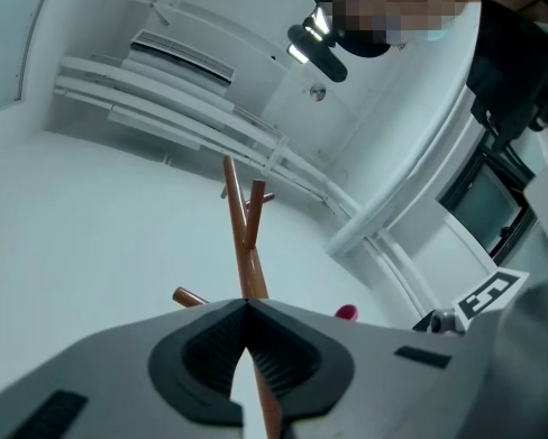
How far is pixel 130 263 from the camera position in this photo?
482 mm

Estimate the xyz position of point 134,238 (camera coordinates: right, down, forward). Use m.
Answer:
(-0.574, 0.082, 0.555)

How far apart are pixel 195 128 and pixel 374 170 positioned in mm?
1831

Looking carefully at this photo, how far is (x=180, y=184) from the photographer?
1.015m

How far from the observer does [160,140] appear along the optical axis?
129.8cm

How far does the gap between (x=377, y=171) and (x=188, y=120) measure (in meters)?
1.906

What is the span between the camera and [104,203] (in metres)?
0.551

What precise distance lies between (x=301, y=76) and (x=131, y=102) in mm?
1576

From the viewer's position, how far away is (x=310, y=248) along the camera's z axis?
4.750ft

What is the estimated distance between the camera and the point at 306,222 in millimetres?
1825

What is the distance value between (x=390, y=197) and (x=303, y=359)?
1.614 m

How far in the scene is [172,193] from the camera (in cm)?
90.3

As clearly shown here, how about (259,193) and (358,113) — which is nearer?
(259,193)

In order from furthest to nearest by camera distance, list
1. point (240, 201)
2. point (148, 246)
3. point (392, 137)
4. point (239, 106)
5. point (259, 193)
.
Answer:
point (392, 137) > point (239, 106) > point (148, 246) > point (240, 201) > point (259, 193)

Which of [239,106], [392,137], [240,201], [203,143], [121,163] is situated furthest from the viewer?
[392,137]

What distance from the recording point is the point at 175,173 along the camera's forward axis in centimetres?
107.4

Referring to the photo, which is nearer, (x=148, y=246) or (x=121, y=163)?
(x=148, y=246)

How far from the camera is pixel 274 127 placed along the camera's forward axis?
1.729 meters

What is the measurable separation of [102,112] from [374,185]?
2781 millimetres

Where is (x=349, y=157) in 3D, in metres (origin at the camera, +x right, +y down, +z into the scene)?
(0.966, -0.764, 2.040)

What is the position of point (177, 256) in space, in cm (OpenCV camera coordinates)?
(-40.9, 16.3, 64.5)

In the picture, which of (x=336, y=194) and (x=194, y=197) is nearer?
(x=194, y=197)

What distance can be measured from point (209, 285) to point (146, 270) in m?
0.262
